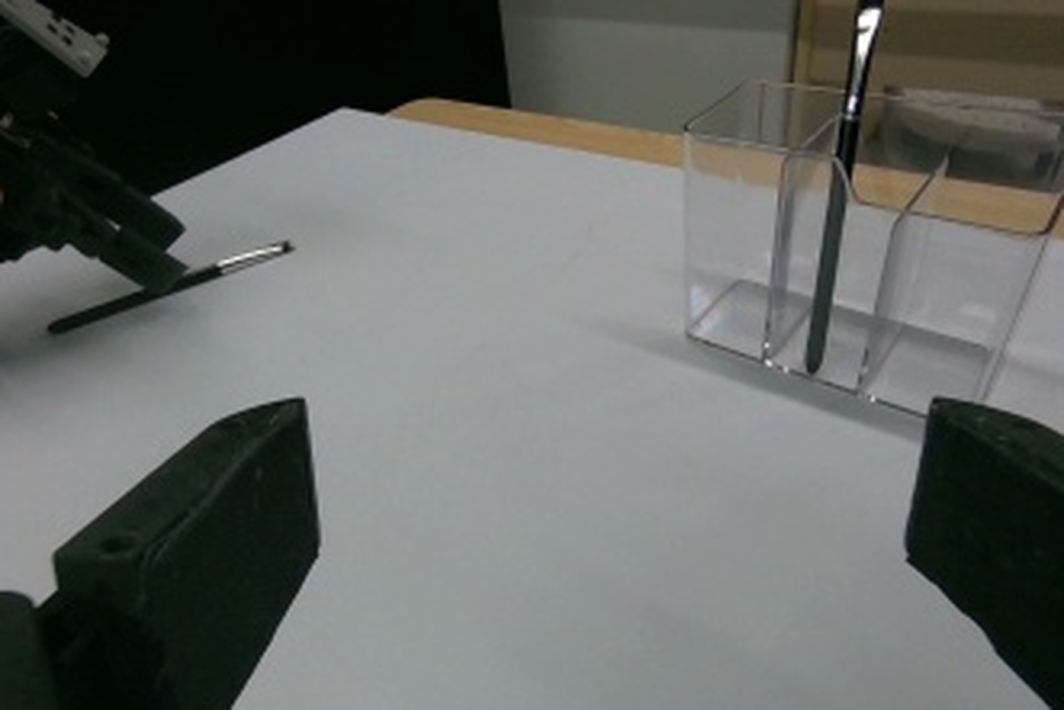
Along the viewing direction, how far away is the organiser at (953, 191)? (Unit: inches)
roughly 10.8 in
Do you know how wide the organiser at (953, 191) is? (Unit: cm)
roughly 12.4 cm
